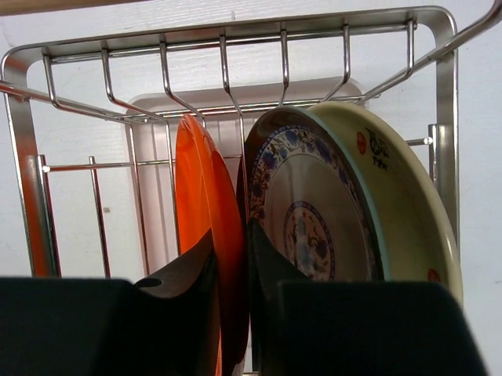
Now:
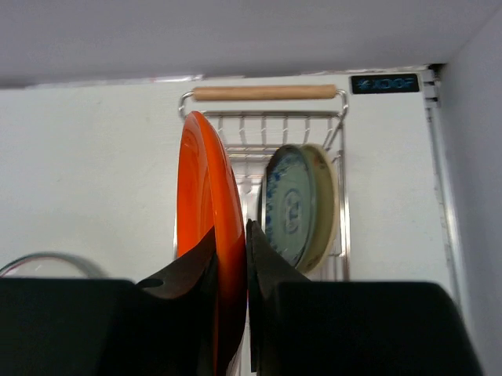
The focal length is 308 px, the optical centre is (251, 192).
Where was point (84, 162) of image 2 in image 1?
out of view
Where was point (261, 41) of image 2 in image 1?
out of view
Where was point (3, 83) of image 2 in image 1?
out of view
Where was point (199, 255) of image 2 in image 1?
on the gripper
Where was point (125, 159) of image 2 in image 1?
out of view
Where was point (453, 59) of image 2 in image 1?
out of view
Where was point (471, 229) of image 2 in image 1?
out of view
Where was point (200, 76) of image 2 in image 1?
out of view
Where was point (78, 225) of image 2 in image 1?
out of view
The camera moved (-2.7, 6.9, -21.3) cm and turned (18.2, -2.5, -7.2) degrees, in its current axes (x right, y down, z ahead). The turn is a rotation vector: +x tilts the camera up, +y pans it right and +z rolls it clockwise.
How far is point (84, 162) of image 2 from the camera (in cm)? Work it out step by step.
Same point in image 1: out of view, so can't triangulate
Estimated depth ≈ 50.5 cm
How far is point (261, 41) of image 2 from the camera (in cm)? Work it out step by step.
Same point in image 1: out of view, so can't triangulate
Estimated depth ≈ 45.5 cm
